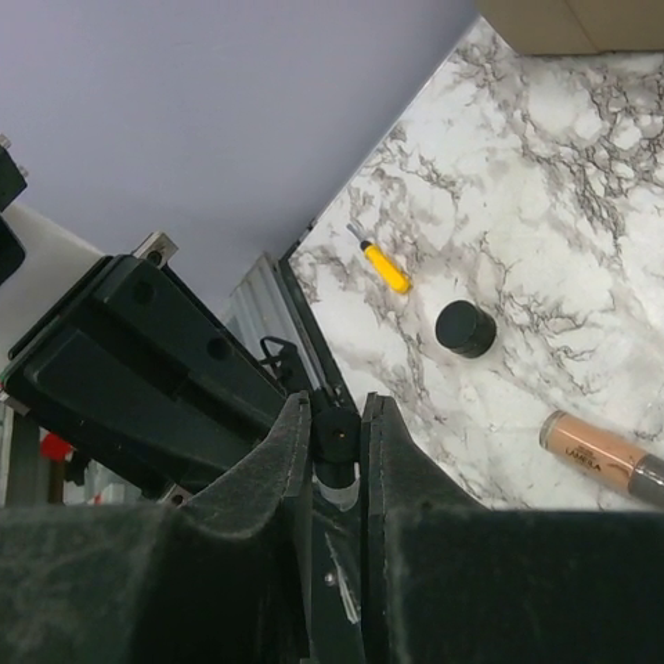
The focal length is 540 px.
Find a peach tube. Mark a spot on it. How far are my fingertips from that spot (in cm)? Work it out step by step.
Where the fingertips would meet: pixel (352, 407), depth ≈ 14.9 cm
Peach tube: pixel (612, 459), depth ≈ 35.3 cm
Forward = object depth - fingertip depth = 35.3 - 14.9 = 20.4 cm
Right of the fingertips ≈ 16.2 cm
Down from the fingertips ≈ 6.2 cm
Total distance = sqrt(forward^2 + right^2 + down^2) = sqrt(20.4^2 + 16.2^2 + 6.2^2) = 26.8 cm
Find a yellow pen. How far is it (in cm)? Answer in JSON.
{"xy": [385, 267], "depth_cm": 59.4}
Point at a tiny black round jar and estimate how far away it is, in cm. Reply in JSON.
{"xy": [465, 328], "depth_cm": 47.0}
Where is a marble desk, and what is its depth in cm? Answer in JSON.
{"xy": [646, 208], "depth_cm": 42.4}
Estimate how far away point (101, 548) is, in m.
0.04
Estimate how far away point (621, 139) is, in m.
0.46
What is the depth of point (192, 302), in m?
0.20
